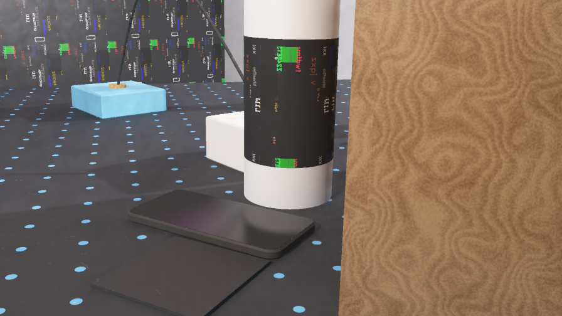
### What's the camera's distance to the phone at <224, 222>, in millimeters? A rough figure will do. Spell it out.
four hundred fifty millimetres

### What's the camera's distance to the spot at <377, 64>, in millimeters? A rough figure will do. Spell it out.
two hundred seventy-seven millimetres

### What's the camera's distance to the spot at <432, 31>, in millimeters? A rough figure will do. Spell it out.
two hundred sixty-two millimetres

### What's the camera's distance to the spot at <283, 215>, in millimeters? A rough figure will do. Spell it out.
four hundred sixty-nine millimetres

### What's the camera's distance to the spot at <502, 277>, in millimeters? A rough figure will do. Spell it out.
two hundred seventy-eight millimetres

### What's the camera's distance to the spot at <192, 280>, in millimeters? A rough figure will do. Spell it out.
three hundred sixty-eight millimetres

